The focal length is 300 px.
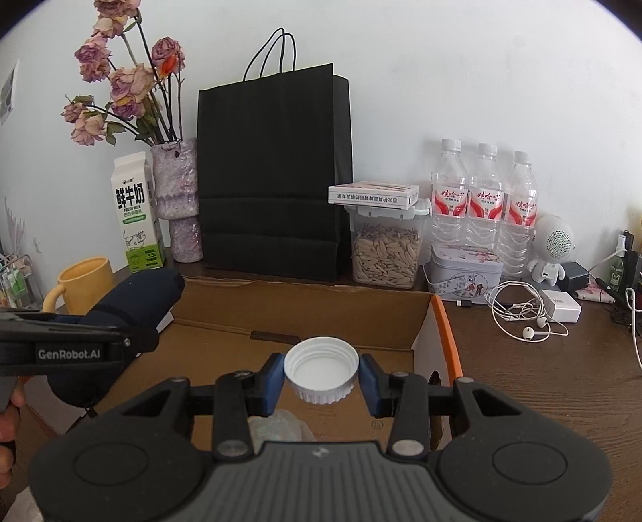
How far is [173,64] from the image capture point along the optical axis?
0.281m

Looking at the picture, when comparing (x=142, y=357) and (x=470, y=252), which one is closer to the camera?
(x=142, y=357)

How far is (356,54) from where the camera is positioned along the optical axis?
39.2cm

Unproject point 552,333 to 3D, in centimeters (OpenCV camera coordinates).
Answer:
(30.2, 5.8, 30.2)

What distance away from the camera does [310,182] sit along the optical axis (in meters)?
0.408

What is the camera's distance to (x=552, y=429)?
1.98 inches

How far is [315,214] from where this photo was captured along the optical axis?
427mm

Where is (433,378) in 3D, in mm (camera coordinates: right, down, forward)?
(86, 68, 212)

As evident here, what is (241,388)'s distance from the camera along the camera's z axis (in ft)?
0.277

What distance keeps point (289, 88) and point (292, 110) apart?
0.121 feet

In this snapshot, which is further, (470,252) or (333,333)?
(470,252)

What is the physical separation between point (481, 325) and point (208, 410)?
0.348 metres

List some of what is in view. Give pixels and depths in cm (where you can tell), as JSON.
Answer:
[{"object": "white screw cap", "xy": [321, 373], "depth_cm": 12.8}, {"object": "box floor", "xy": [381, 359]}, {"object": "crumpled clear wrapper", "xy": [281, 428]}]

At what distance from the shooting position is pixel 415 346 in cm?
29.0

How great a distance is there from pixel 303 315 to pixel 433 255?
0.709 ft

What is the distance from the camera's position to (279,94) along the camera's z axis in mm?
370

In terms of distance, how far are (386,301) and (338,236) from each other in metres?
0.184
